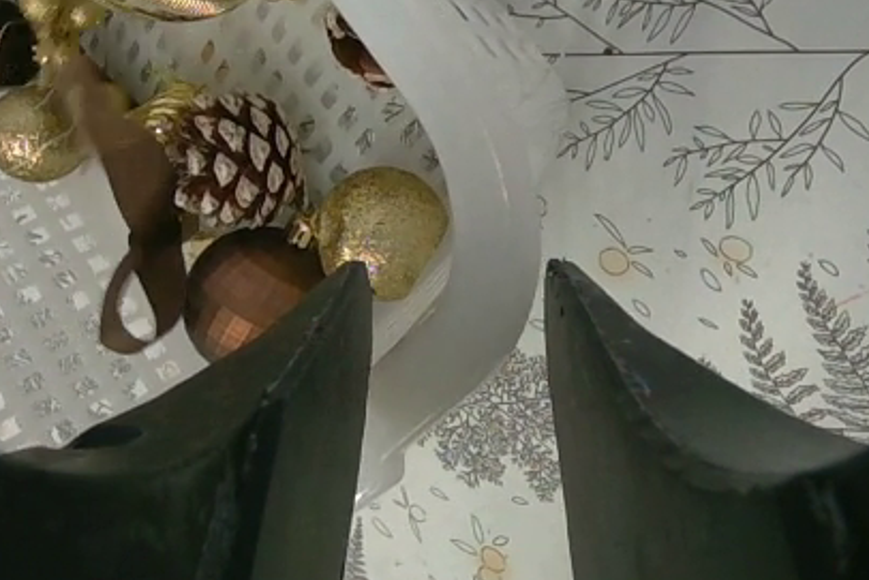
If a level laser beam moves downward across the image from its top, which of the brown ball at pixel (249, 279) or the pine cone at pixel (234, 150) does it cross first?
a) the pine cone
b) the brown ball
a) the pine cone
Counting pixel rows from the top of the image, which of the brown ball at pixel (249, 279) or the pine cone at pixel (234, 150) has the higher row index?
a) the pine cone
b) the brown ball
b) the brown ball
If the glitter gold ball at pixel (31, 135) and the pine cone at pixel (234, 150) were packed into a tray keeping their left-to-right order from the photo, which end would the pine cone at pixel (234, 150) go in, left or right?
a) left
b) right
b) right
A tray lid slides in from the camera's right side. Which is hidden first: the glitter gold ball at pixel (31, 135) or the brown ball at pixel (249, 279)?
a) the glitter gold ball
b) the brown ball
b) the brown ball
